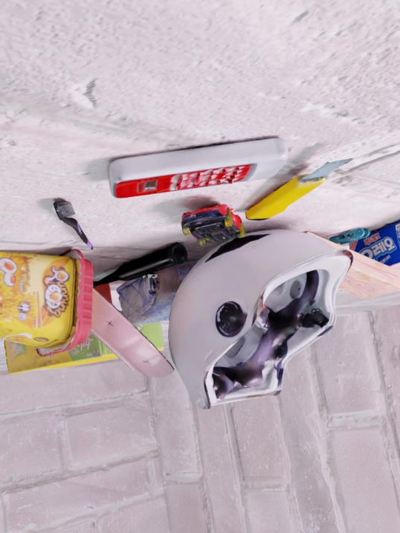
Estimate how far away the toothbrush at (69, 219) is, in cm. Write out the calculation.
Edge pixels: (63, 198), (89, 248)
Real size parallel to the image plane: about 5.5 cm
Apparent size = sqrt((89 - 63)^2 + (248 - 198)^2) = 56 px
Focal length: about 680 px
Depth = focal length * real size / apparent size = 680 * 5.5 / 56 = 66.8 cm
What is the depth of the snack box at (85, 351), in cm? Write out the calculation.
Edge pixels: (5, 358), (163, 338)
Real size parallel to the image plane: about 25.5 cm
Apparent size = sqrt((163 - 5)^2 + (358 - 338)^2) = 159 px
Depth = focal length * real size / apparent size = 680 * 25.5 / 159 = 109.1 cm
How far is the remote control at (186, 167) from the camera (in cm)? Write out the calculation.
Edge pixels: (109, 179), (287, 154)
Real size parallel to the image plane: about 13.8 cm
Apparent size = sqrt((287 - 109)^2 + (179 - 154)^2) = 180 px
Depth = focal length * real size / apparent size = 680 * 13.8 / 180 = 52.1 cm
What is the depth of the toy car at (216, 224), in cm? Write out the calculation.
Edge pixels: (183, 232), (240, 217)
Real size parallel to the image plane: about 5.9 cm
Apparent size = sqrt((240 - 183)^2 + (232 - 217)^2) = 59 px
Depth = focal length * real size / apparent size = 680 * 5.9 / 59 = 68.0 cm
